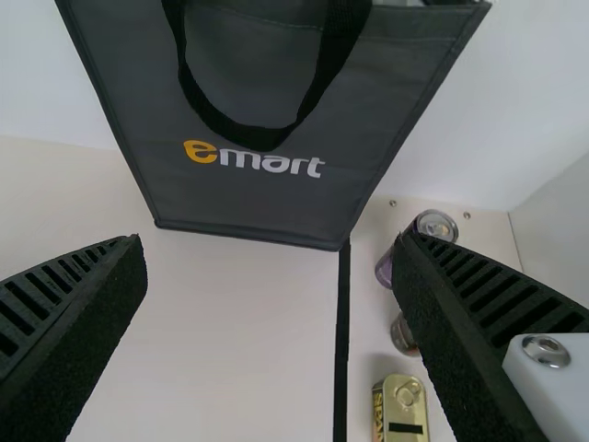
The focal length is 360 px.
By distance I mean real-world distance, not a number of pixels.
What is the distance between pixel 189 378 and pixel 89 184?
1.137 feet

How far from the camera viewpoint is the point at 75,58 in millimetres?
459

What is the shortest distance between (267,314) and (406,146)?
1.061 feet

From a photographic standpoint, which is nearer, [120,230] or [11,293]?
[11,293]

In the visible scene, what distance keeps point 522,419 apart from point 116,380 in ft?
1.632

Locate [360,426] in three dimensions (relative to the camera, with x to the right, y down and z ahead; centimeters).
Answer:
(8.3, 26.4, 45.9)

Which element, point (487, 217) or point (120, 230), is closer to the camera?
point (120, 230)

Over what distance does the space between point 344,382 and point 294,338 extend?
0.089m

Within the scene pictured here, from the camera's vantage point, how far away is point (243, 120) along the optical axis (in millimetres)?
329

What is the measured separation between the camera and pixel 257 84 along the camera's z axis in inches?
11.54

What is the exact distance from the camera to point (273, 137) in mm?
332

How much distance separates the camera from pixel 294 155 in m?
0.383

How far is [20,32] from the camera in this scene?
0.432 m

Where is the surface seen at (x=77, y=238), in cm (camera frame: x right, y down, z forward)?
(-32.1, 2.7, 53.0)

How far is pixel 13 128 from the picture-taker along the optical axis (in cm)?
58.9

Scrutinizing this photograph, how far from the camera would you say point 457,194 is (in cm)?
64.0

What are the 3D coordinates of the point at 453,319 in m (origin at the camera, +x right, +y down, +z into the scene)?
(0.033, 0.021, 0.076)

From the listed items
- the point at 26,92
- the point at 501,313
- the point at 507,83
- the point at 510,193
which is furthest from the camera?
the point at 510,193

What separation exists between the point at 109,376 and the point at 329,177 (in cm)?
36.6

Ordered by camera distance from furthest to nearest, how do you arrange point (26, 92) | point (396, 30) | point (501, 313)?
point (26, 92) > point (396, 30) > point (501, 313)

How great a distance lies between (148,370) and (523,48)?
0.587 m

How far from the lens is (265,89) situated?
0.978ft

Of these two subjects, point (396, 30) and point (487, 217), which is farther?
point (487, 217)
